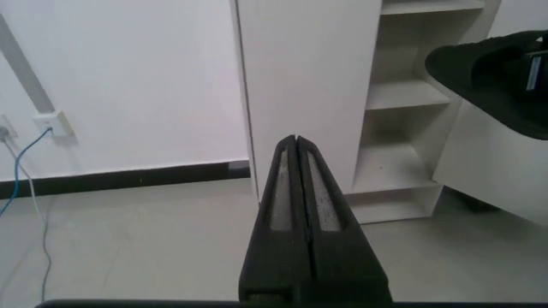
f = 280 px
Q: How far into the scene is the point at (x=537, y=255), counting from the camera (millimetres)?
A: Around 609 millimetres.
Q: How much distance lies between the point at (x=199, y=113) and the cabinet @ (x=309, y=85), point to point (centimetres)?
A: Around 34.3 centimetres.
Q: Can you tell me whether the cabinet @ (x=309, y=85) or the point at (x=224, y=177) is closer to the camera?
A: The cabinet @ (x=309, y=85).
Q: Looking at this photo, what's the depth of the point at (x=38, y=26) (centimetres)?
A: Around 57.2 centimetres.
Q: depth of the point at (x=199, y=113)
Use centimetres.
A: Around 69.4 centimetres.
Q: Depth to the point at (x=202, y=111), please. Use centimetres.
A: Around 69.3 centimetres.
